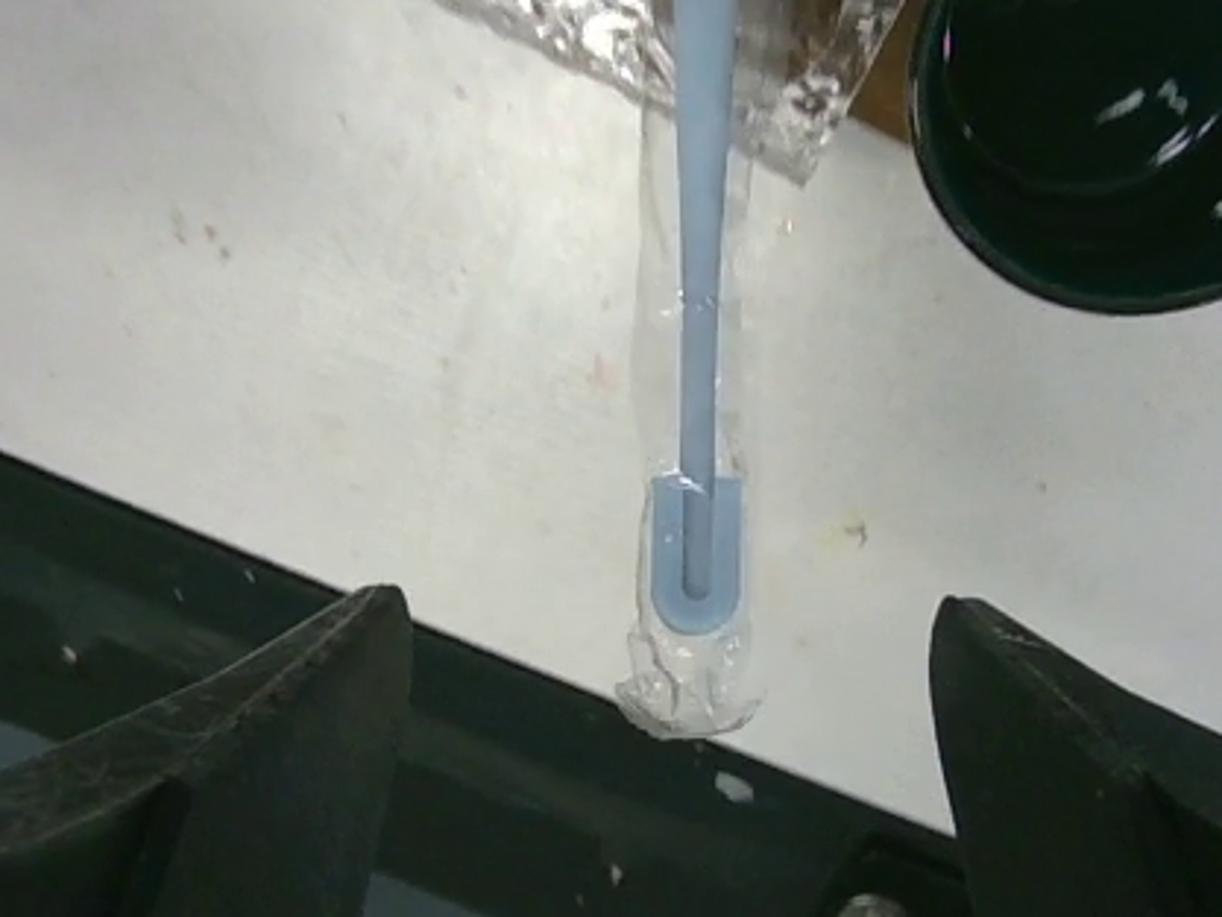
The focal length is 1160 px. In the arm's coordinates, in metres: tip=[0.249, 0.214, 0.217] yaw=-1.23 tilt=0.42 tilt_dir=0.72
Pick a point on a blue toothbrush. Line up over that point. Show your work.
Blue toothbrush: at (690, 502)
Spot straight below the gripper: (730, 405)
Error right in the picture ~ -0.005 m
Error up in the picture ~ -0.013 m
Picture right, in the arm's axes = (cos(yaw), sin(yaw)) = (cos(-1.23), sin(-1.23)) = (0.334, -0.942)
Picture up, in the arm's axes = (-sin(yaw), cos(yaw)) = (0.942, 0.334)
Move = error right * picture right + error up * picture up = -0.005 * (0.334, -0.942) + (-0.013) * (0.942, 0.334) = (-0.014, 0.000) m
Goal = tip + move = (0.249, 0.214) + (-0.014, 0.000) = (0.235, 0.214) m
Length of the move = sqrt((-0.014)**2 + 0.000**2) = 0.014 m
Lined up to begin with (within 0.02 m)? 0.014 < 0.02, so yes
